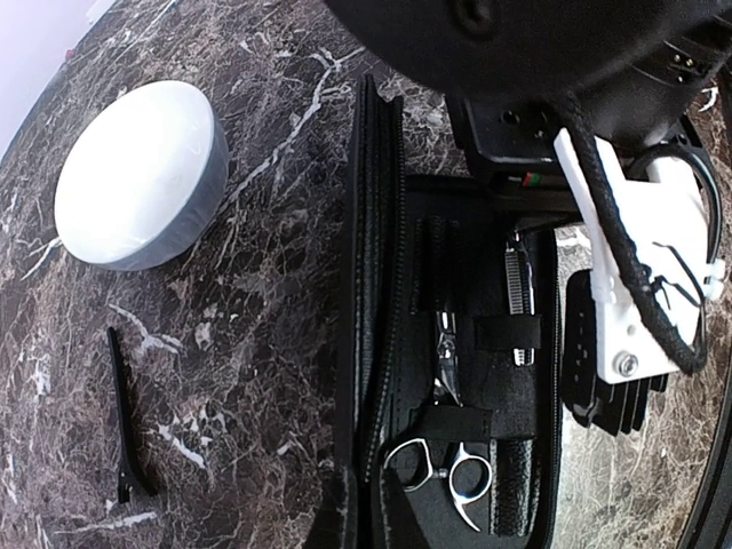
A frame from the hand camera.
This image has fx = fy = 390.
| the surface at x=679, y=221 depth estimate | 9 cm |
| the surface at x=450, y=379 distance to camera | 19 cm |
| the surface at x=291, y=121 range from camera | 26 cm |
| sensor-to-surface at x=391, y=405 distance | 19 cm |
